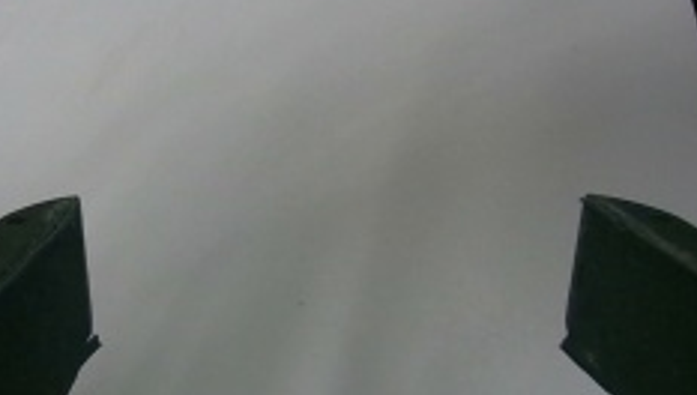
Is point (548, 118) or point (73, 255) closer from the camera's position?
point (73, 255)

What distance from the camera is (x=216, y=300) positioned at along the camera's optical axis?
24.5 centimetres

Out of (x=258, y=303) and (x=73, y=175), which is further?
(x=73, y=175)

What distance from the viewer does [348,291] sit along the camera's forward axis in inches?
9.53

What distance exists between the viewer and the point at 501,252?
248 millimetres

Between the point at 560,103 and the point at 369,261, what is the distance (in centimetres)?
12.5

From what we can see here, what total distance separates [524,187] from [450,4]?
15.9 cm

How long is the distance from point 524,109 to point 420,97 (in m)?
0.050

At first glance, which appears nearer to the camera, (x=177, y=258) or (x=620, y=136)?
(x=177, y=258)

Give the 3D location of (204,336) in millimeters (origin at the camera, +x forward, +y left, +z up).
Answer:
(233, 53, -51)

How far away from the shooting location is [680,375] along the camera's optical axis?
0.084 meters

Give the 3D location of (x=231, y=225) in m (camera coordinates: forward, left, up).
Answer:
(0.274, 0.050, -0.012)

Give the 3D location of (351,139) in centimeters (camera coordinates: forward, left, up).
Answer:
(30.8, -0.1, 2.7)

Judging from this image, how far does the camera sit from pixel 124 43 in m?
0.408

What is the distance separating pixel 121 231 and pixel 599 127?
21.4cm

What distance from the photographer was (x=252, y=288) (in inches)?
9.77

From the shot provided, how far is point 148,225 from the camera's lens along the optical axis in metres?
0.279

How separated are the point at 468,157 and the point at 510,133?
2.4 centimetres

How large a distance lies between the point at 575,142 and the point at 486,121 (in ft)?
0.130

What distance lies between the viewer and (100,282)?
0.258 m

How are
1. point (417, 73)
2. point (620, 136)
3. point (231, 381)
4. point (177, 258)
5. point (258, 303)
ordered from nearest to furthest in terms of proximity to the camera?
point (231, 381) < point (258, 303) < point (177, 258) < point (620, 136) < point (417, 73)

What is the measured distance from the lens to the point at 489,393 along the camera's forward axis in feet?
0.682

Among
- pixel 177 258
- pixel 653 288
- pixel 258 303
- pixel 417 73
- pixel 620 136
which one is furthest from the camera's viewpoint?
pixel 417 73
